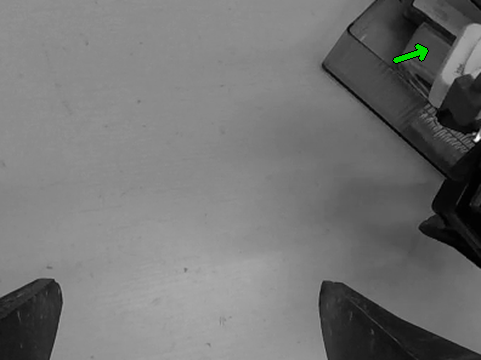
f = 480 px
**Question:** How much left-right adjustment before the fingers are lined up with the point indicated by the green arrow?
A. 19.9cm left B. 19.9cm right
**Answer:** B

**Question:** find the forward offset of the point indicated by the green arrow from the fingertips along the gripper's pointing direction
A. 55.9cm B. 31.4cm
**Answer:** B

